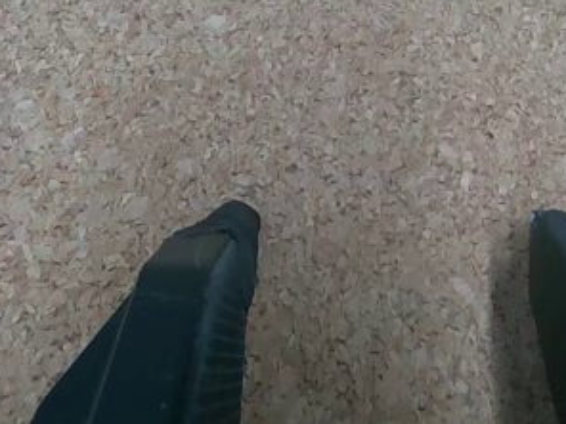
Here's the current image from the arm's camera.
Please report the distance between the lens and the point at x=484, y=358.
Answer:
97mm
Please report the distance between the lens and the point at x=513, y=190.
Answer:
109mm
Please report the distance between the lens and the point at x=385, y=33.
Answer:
125mm
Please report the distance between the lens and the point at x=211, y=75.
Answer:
121mm
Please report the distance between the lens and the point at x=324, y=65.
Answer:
122mm
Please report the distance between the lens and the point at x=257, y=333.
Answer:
100mm
